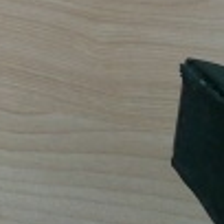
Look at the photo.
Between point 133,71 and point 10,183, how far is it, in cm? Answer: 7.8 centimetres
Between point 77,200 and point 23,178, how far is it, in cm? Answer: 2.2 centimetres
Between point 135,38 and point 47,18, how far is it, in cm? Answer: 4.5 centimetres
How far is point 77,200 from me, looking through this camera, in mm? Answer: 182 millimetres
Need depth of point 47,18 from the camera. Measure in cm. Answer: 24.0 centimetres
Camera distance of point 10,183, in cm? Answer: 18.2 centimetres
